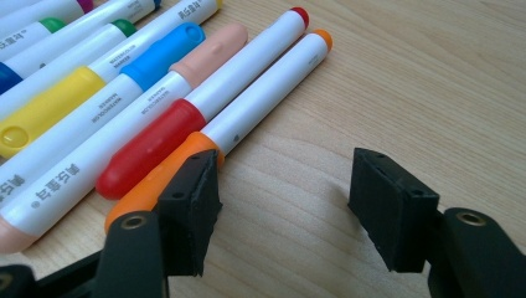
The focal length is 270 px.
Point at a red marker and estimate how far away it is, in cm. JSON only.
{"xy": [187, 124], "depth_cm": 11.1}
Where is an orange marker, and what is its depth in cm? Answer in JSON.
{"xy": [248, 124], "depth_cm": 11.7}
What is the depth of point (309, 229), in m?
0.10
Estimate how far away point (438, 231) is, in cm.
6.3
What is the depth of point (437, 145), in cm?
12.4
